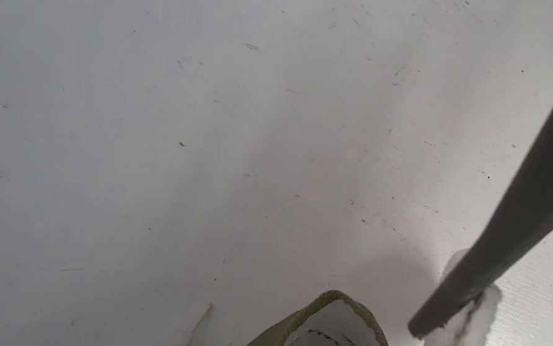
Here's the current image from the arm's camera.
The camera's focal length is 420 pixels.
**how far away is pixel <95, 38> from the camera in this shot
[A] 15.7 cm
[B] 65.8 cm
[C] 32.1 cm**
[C] 32.1 cm

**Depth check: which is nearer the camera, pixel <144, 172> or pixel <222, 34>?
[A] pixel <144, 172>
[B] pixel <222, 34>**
[A] pixel <144, 172>

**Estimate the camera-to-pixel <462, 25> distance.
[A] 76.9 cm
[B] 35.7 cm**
[B] 35.7 cm

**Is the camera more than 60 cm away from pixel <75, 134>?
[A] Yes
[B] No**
[B] No

